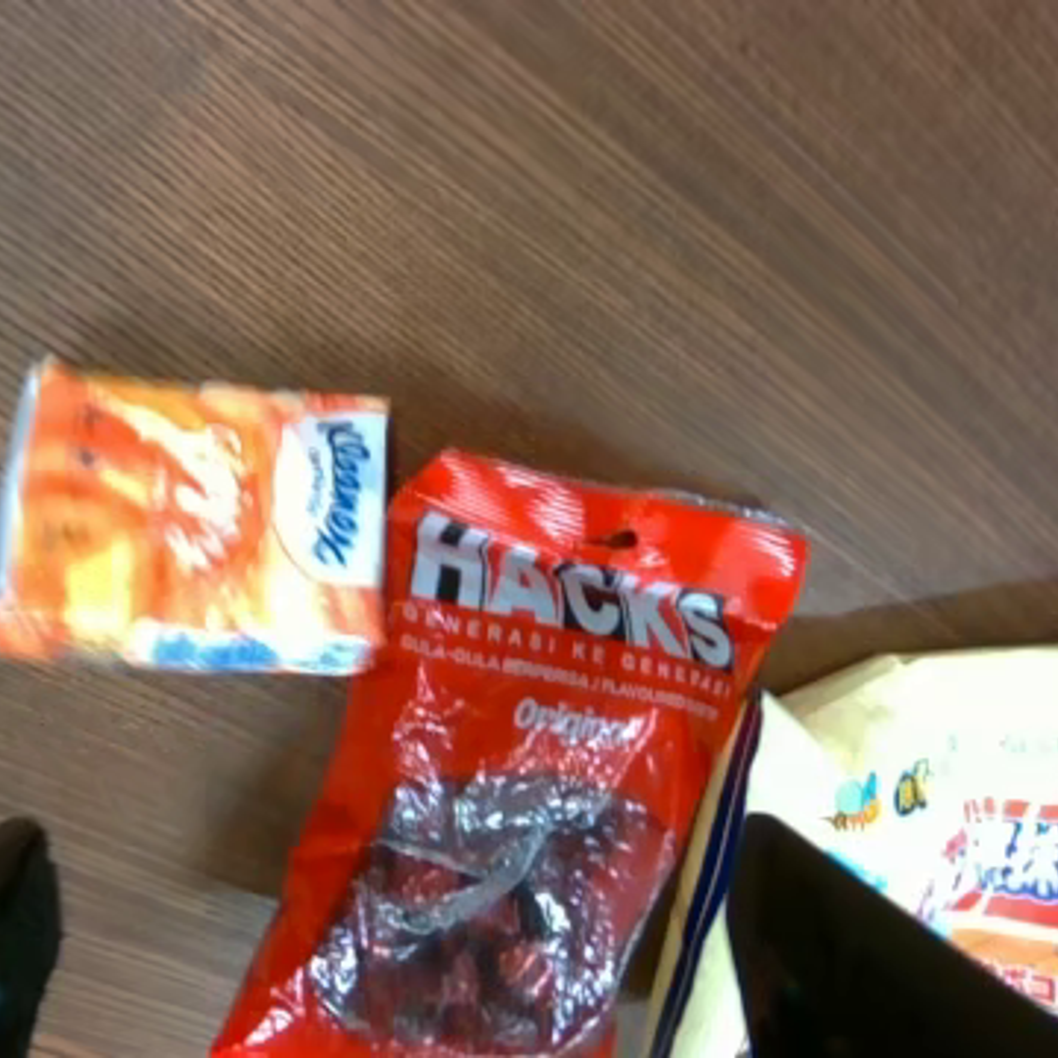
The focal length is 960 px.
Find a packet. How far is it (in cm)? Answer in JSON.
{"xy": [586, 598], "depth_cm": 21.8}
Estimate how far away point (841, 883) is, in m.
0.077
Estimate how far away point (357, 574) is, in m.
0.194
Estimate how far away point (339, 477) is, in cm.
19.2
